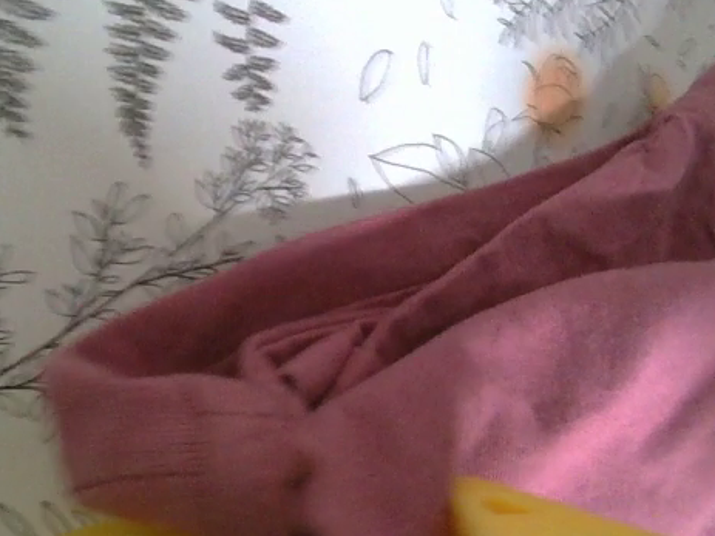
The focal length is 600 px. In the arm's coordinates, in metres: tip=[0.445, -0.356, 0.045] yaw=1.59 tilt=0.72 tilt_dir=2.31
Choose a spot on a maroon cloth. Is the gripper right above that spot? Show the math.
Maroon cloth: at (552, 332)
Going straight down, the gripper lands at: (347, 503)
Offset right in the image ≈ 0.035 m
Offset up in the image ≈ 0.025 m
Image right, in the arm's axes = (cos(yaw), sin(yaw)) = (cos(1.59), sin(1.59)) = (-0.019, 1.000)
Image up, in the arm's axes = (-sin(yaw), cos(yaw)) = (-1.000, -0.019)
Move = offset right * image right + offset up * image up = 0.035 * (-0.019, 1.000) + 0.025 * (-1.000, -0.019) = (-0.026, 0.035) m
Goal = tip + move = (0.445, -0.356) + (-0.026, 0.035) = (0.419, -0.321) m
Length of the move = sqrt((-0.026)^2 + 0.035^2) = 0.044 m
Lined up (within 0.02 m)? 0.044 >= 0.02, so no
